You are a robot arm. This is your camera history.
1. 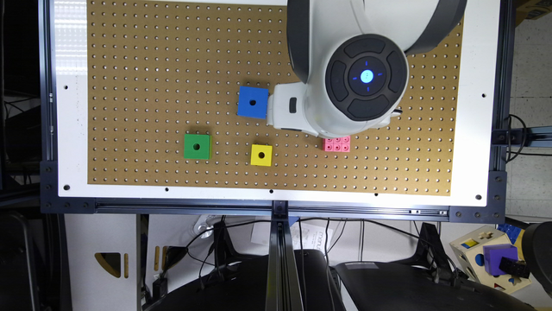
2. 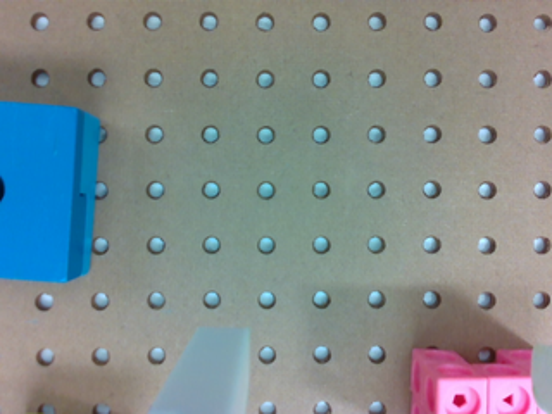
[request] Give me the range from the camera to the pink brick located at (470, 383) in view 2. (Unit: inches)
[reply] approximately 8.1 inches
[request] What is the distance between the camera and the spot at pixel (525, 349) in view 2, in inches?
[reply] approximately 9.7 inches
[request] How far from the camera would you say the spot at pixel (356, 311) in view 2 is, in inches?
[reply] approximately 9.7 inches
